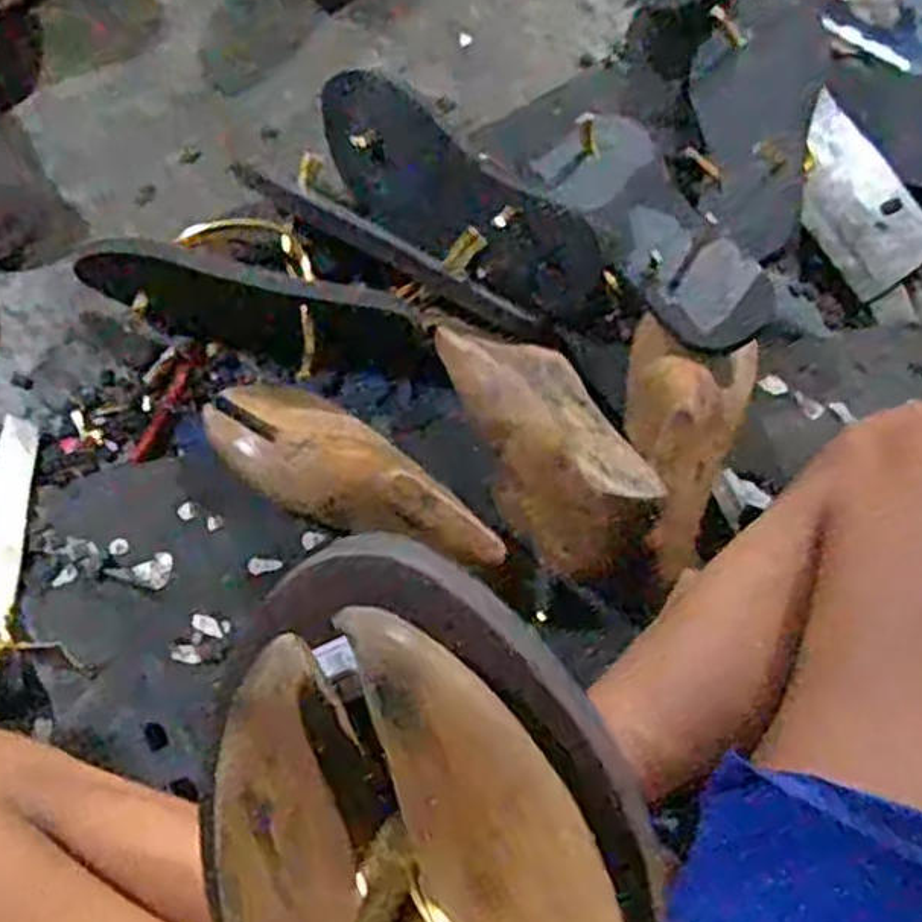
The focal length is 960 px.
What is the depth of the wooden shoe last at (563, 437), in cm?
59.1
